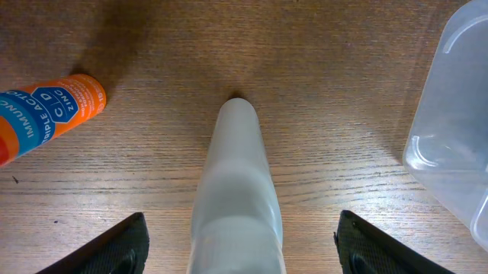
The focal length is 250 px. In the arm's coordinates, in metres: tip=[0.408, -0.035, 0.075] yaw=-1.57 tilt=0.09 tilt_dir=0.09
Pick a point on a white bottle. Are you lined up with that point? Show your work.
White bottle: at (236, 219)
Spot straight below the gripper: (244, 142)
Error right in the image ≈ -0.001 m
Error up in the image ≈ 0.013 m, ignoring height (the point only appears below the landing spot because of the viewpoint)
Image right, in the arm's axes = (cos(yaw), sin(yaw)) = (cos(-1.57), sin(-1.57)) = (0.001, -1.000)
Image up, in the arm's axes = (-sin(yaw), cos(yaw)) = (1.000, 0.001)
Move = error right × image right + error up × image up = -0.001 × (0.001, -1.000) + 0.013 × (1.000, 0.001) = (0.013, 0.001) m
Target = tip + move = (0.408, -0.035) + (0.013, 0.001) = (0.421, -0.034) m
Distance to move = √(0.013² + 0.001²) = 0.013 m
Lined up (within 0.02 m)? 0.013 < 0.02, so yes
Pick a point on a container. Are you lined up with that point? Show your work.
Container: at (44, 107)
Spot straight below the gripper: (244, 142)
Error right in the image ≈ -0.092 m
Error up in the image ≈ 0.036 m
Image right, in the arm's axes = (cos(yaw), sin(yaw)) = (cos(-1.57), sin(-1.57)) = (0.001, -1.000)
Image up, in the arm's axes = (-sin(yaw), cos(yaw)) = (1.000, 0.001)
Move = error right × image right + error up × image up = -0.092 × (0.001, -1.000) + 0.036 × (1.000, 0.001) = (0.036, 0.092) m
Target = tip + move = (0.408, -0.035) + (0.036, 0.092) = (0.444, 0.057) m
Distance to move = √(0.036² + 0.092²) = 0.099 m
Lined up (within 0.02 m)? 0.099 ≥ 0.02, so no
